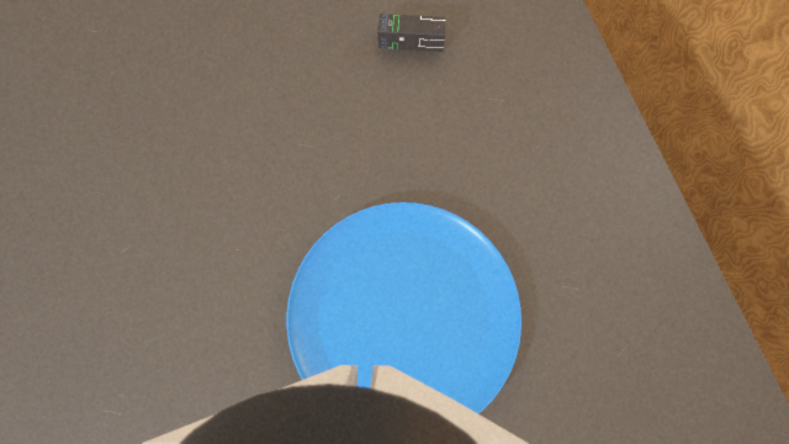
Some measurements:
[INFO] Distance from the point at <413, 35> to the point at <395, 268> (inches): 10 inches
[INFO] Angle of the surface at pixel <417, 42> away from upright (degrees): 0 degrees
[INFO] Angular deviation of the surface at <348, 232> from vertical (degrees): 64 degrees
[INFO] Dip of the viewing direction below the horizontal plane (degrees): 71 degrees
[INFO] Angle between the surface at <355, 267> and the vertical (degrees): 90 degrees
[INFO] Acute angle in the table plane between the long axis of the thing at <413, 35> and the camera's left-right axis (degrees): 4 degrees
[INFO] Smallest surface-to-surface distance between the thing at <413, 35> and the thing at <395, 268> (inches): 8 inches
